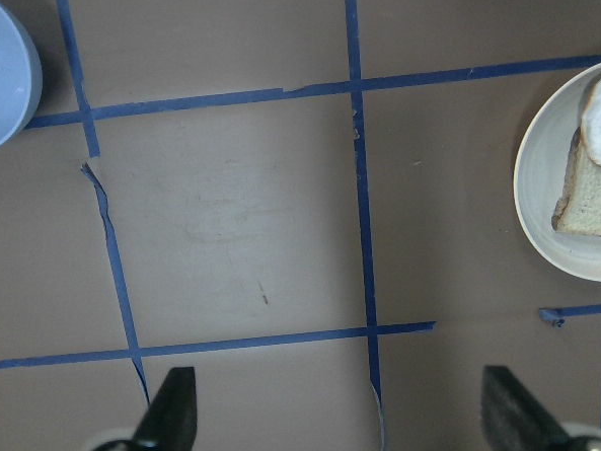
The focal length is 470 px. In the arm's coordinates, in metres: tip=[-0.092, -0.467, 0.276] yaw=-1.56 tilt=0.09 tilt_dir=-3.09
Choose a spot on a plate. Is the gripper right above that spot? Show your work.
Plate: at (590, 257)
Going straight down, the gripper lands at: (312, 209)
Gap right in the image ≈ 0.258 m
Gap up in the image ≈ -0.051 m
Image right, in the arm's axes = (cos(yaw), sin(yaw)) = (cos(-1.56), sin(-1.56)) = (0.011, -1.000)
Image up, in the arm's axes = (-sin(yaw), cos(yaw)) = (1.000, 0.011)
Move = gap right × image right + gap up × image up = 0.258 × (0.011, -1.000) + (-0.051) × (1.000, 0.011) = (-0.048, -0.259) m
Goal = tip + move = (-0.092, -0.467) + (-0.048, -0.259) = (-0.140, -0.726) m
Length of the move = √((-0.048)² + (-0.259)²) = 0.263 m
Lined up (within 0.02 m)? 0.263 ≥ 0.02, so no
